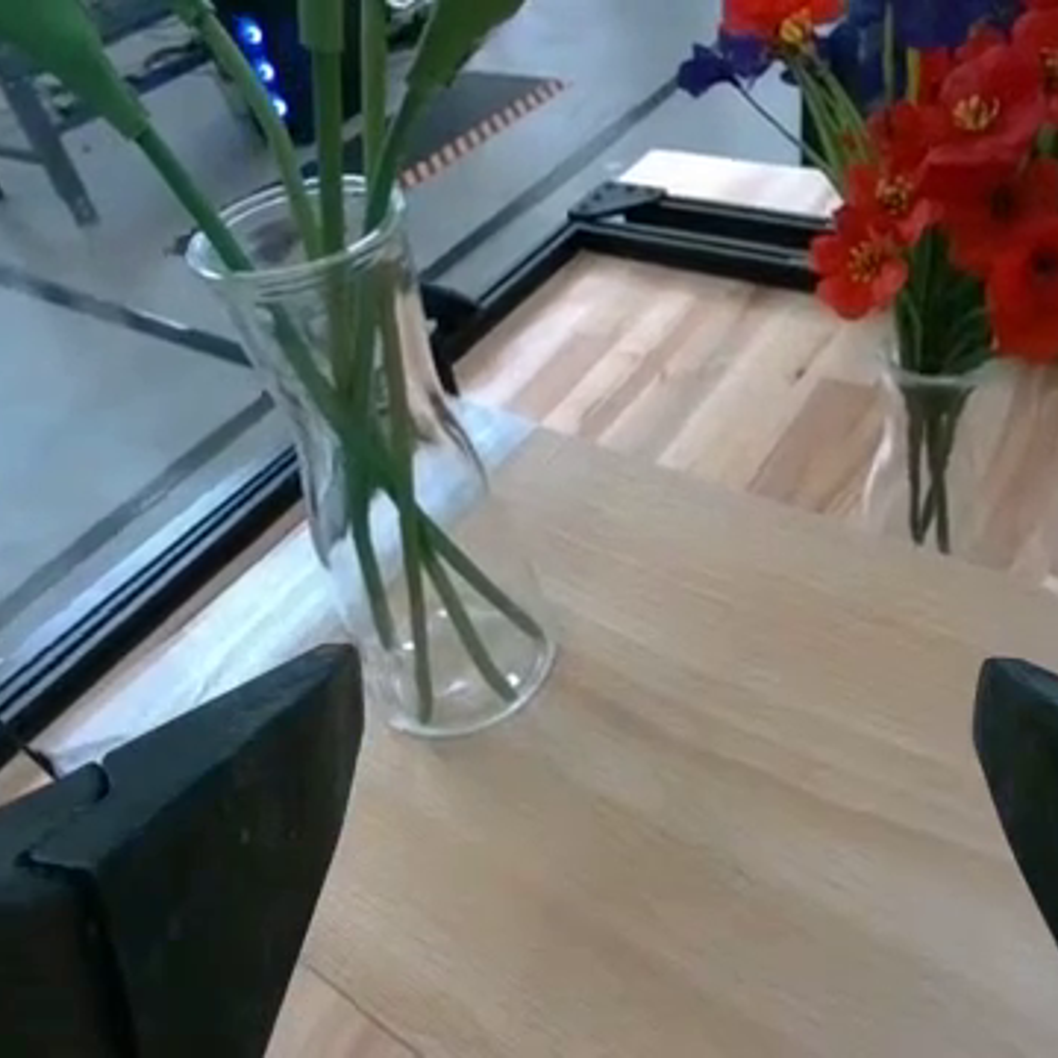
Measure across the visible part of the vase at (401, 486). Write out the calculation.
Actual size ~ 15.0 cm
Edge pixels: (278, 189), (498, 718)
Size in pixels = sqrt((498 - 278)**2 + (718 - 189)**2) = 573 px
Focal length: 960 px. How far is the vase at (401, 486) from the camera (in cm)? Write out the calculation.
Depth = focal length * actual size / size in pixels = 960 * 15.0 / 573 = 25.1 cm
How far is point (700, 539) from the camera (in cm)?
31.6
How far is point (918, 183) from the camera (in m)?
0.27
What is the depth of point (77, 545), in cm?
197.9
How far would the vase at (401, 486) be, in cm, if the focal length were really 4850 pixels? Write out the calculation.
Depth = focal length * actual size / size in pixels = 4850 * 15.0 / 573 = 127.0 cm
